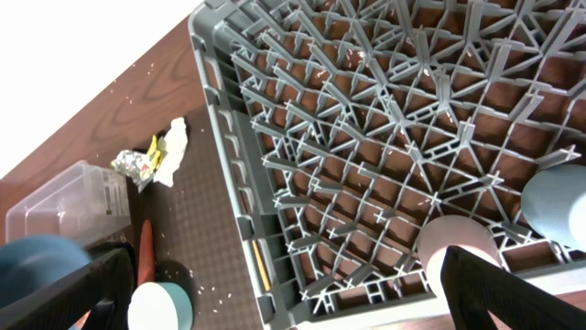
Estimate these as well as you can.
1. Assuming the camera doesn't move, which way should the light blue cup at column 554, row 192 be pushed sideways so it sits in the horizontal centre of the image?
left
2. Is it at most 200 millimetres in a straight line from the gripper's fingertips to the grey rack at column 526, row 33? Return a boolean.
false
3. Moving 60 millimetres along the pointing direction, do the gripper's fingertips undershoot the light blue cup? Return a boolean.
true
